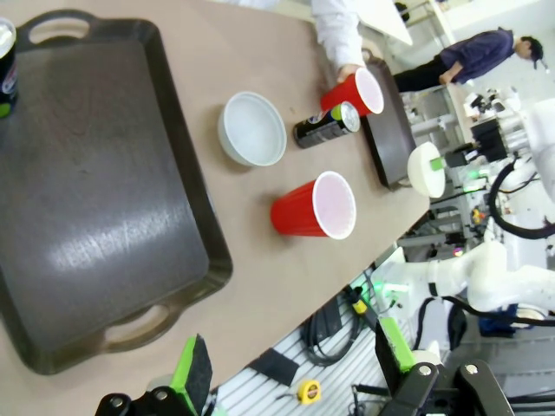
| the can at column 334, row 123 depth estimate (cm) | 48.6 |
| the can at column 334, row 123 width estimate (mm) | 48 |
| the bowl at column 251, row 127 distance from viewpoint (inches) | 18.8 |
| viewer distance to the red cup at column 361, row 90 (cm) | 55.9 |
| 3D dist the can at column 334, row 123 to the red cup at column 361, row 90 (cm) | 13.7 |
